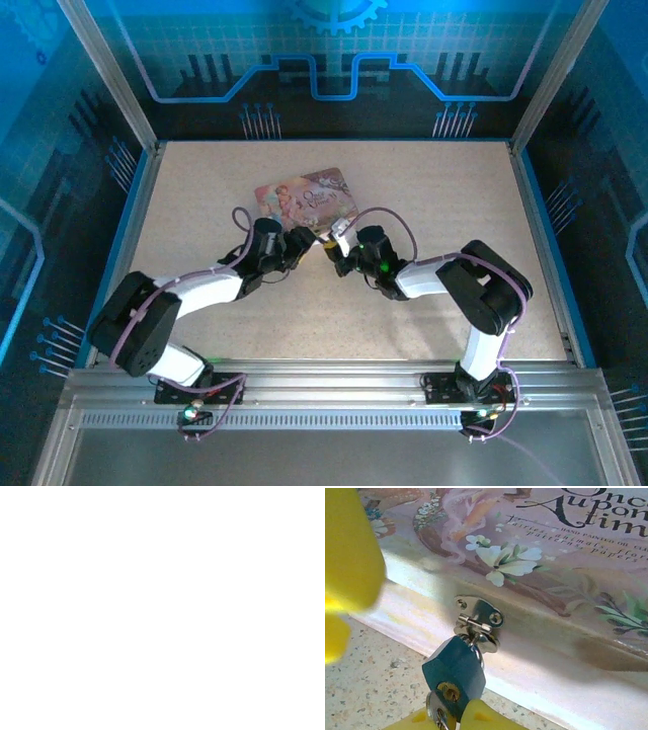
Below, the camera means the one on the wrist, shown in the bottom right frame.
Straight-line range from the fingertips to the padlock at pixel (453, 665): 0.02 m.
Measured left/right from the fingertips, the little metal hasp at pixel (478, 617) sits 0.01 m to the right.
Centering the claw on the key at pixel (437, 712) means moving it 0.01 m to the left and 0.01 m up.
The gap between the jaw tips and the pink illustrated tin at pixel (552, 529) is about 0.10 m.
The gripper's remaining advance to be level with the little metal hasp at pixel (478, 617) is 0.03 m.
